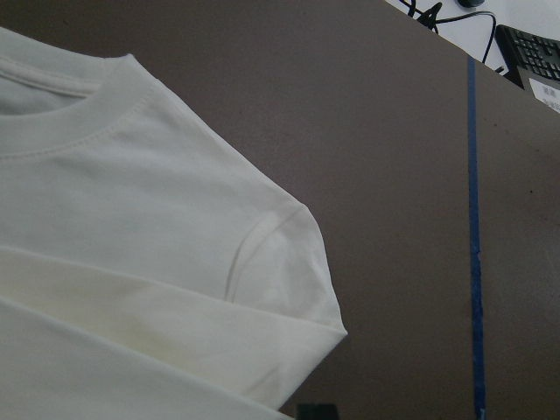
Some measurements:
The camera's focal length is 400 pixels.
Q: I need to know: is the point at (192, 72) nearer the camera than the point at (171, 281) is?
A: no
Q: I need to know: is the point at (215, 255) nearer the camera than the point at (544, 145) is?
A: yes
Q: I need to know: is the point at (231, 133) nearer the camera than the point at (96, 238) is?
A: no
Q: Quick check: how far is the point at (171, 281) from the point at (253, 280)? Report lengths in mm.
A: around 46 mm
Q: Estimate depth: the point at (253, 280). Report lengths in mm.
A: around 227 mm
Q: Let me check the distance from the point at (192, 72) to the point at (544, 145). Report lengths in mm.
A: around 372 mm
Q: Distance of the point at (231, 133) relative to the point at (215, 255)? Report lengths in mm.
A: around 81 mm
